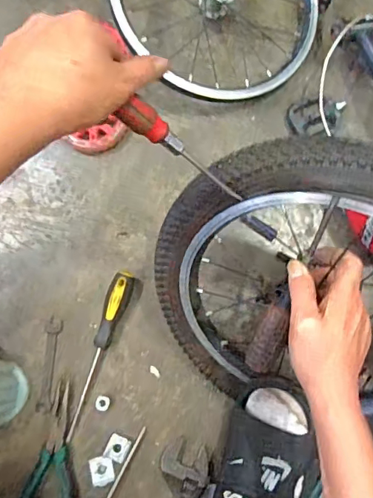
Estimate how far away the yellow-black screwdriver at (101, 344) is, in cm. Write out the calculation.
Edge pixels: (132, 274), (63, 440)
Actual span across the view ≈ 23.7 cm
Span in the image = √((132 - 63)² + (440 - 274)²) = 180 px
Focal length ≈ 480 px
Distance from the camera = focal length · actual span / span in the image = 480 · 23.7 / 180 = 63.2 cm
